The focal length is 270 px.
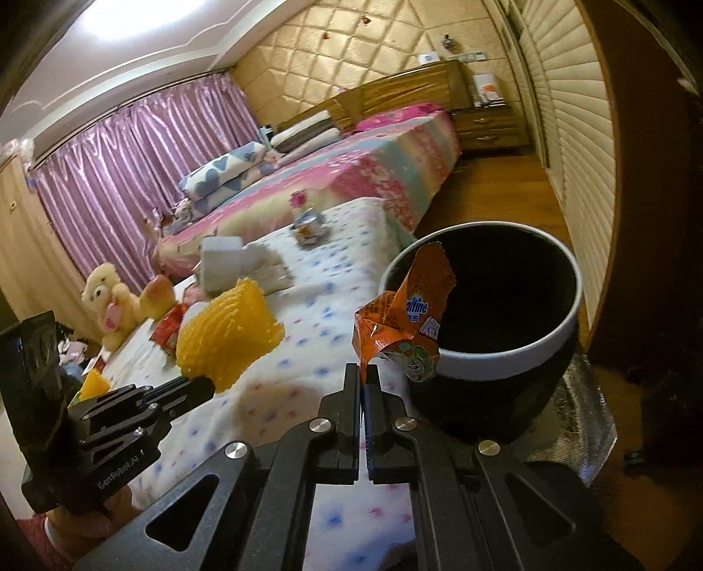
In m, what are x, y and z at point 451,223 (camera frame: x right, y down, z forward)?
(0.466, -0.396, 1.239)

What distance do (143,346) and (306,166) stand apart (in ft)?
3.189

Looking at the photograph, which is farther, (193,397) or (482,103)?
(482,103)

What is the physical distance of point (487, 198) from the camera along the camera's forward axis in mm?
1307

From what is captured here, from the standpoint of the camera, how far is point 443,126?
158.4cm

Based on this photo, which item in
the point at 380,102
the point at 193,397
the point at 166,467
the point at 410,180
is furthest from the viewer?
the point at 380,102

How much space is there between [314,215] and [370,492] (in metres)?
0.345

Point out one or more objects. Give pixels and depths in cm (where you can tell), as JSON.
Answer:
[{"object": "bin", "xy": [497, 352]}, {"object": "orange snack wrapper", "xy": [407, 325], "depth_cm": 11.5}]

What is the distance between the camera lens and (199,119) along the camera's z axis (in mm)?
2101

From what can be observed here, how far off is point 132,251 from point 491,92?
337.7 cm

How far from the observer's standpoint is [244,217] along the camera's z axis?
3.045ft

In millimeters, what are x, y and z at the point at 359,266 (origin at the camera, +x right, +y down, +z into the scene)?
(3, -41, 292)

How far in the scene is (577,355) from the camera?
0.338m

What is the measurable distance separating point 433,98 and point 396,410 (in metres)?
2.542

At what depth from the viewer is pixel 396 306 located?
0.115m

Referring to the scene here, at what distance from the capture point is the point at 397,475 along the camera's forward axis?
66 millimetres

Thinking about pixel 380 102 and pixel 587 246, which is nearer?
pixel 587 246

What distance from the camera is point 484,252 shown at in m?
0.288
